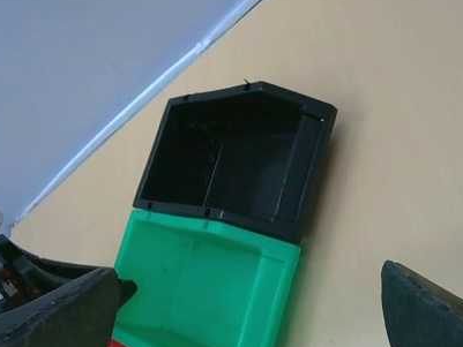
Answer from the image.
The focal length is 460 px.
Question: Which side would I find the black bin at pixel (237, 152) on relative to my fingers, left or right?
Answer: left

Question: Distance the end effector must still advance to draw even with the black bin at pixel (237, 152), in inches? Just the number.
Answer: 11.1

